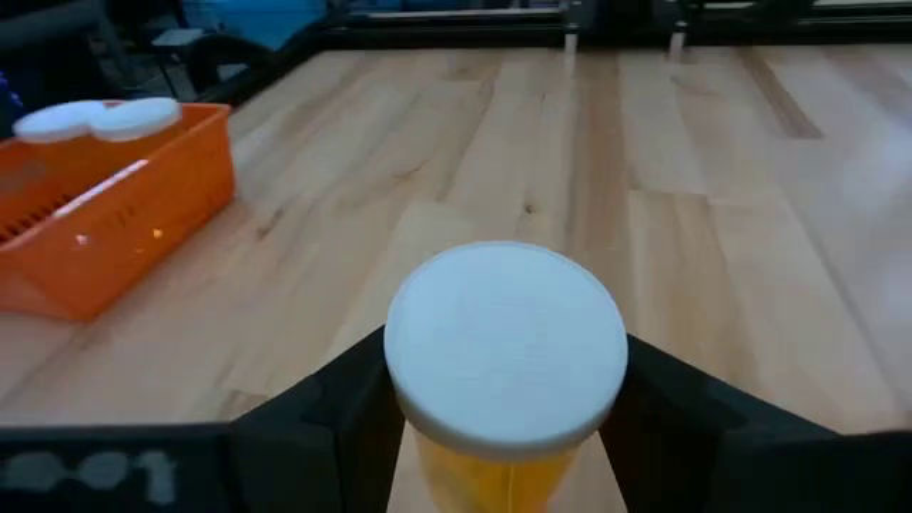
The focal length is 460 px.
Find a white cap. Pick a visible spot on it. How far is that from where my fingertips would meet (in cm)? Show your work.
Where the fingertips would meet: pixel (502, 343), depth ≈ 11.0 cm
White cap: pixel (508, 355), depth ≈ 7.6 cm
Ahead = object depth - fingertip depth = 7.6 - 11.0 = -3.4 cm
Right of the fingertips ≈ -0.2 cm
Down from the fingertips ≈ -0.4 cm
Total distance = √(ahead² + right² + down²) = √((-3.4)² + (-0.2)² + (-0.4)²) = 3.4 cm
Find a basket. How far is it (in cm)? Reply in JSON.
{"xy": [99, 214], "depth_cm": 21.8}
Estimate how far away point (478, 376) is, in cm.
7.4
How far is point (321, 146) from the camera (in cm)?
36.4
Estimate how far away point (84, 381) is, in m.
0.199
